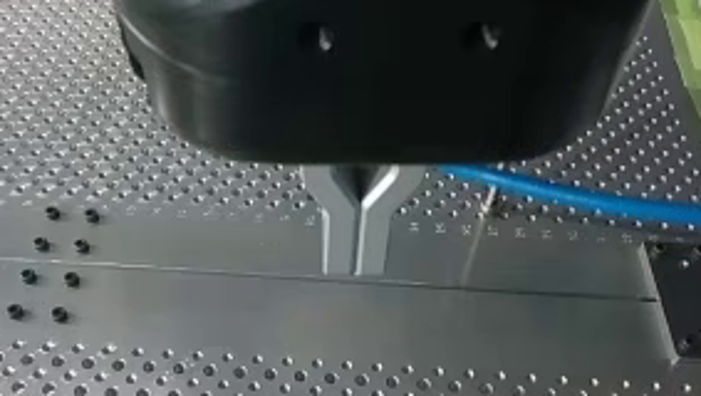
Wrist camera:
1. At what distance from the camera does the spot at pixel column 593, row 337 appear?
About 52.5 cm
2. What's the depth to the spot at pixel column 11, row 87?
About 65.8 cm
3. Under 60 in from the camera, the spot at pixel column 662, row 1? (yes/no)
Yes
